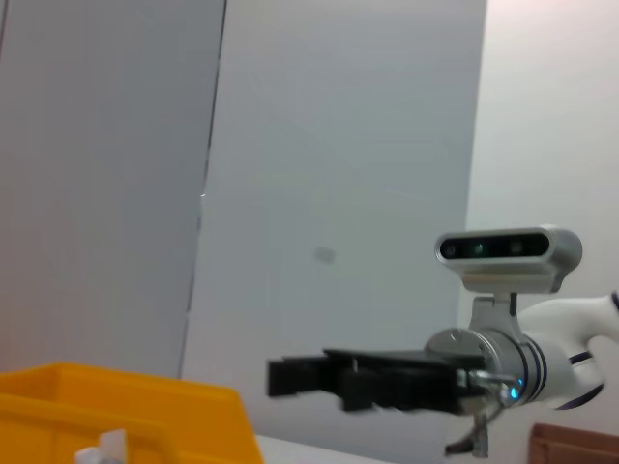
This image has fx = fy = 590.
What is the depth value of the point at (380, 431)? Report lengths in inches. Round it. 34 in
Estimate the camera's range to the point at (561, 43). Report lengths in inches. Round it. 102 in
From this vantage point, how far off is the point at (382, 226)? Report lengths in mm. 883 mm
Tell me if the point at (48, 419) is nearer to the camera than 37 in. yes
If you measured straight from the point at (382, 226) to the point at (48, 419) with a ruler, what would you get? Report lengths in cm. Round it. 57 cm
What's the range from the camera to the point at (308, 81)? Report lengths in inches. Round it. 36 in
